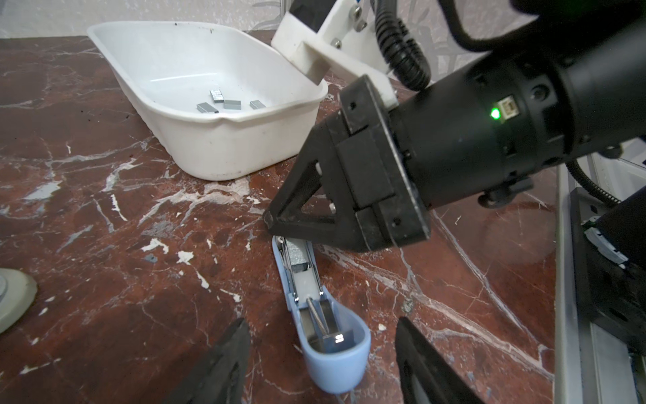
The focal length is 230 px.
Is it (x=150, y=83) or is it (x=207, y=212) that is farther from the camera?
(x=150, y=83)

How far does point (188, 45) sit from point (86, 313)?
1.051ft

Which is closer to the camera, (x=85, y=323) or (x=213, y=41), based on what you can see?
(x=85, y=323)

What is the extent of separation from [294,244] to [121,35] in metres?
0.310

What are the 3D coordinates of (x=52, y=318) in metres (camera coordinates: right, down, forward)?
(-0.143, 0.058, 0.120)

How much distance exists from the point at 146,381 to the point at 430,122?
0.174 meters

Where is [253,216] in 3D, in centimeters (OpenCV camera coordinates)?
(-5.6, 1.2, 18.6)

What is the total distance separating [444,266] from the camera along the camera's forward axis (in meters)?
0.183

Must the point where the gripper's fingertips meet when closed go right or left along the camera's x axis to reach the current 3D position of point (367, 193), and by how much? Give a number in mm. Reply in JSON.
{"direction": "right", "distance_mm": 19}

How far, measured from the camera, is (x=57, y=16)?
1.258 feet

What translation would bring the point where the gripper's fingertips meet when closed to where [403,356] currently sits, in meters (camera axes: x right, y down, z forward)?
(0.031, 0.003, -0.010)

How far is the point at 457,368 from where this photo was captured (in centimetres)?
13.4

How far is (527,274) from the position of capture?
0.627 feet

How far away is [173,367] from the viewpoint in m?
0.114

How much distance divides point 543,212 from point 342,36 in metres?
0.286

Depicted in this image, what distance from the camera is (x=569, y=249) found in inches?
8.56

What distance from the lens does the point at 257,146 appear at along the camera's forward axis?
0.633 ft

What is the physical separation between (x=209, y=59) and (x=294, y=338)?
14.33 inches

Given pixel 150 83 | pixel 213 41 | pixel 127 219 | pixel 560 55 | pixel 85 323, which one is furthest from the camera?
pixel 213 41

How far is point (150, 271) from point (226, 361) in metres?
0.106

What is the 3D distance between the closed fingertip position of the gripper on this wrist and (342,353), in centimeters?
1.4

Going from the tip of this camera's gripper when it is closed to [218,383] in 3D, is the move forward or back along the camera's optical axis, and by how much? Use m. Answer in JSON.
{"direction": "back", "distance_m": 0.025}

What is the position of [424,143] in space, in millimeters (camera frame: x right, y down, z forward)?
(45, -23, 99)

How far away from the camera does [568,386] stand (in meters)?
0.137

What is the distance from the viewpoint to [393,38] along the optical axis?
10.2 cm

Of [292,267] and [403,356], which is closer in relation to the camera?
[403,356]

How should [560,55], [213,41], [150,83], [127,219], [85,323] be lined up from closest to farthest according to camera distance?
1. [560,55]
2. [85,323]
3. [127,219]
4. [150,83]
5. [213,41]
